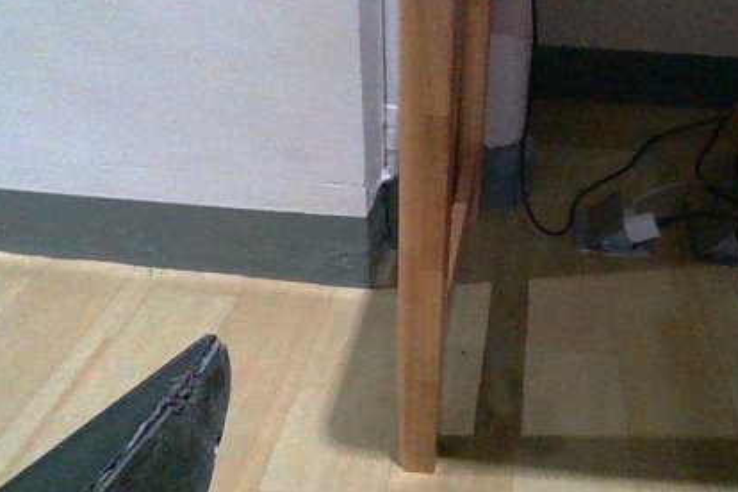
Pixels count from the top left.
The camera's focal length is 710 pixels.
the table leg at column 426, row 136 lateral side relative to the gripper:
left
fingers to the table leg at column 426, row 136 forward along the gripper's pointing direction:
37.8 centimetres
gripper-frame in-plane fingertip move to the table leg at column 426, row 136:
2.2 centimetres left and 12.8 centimetres down
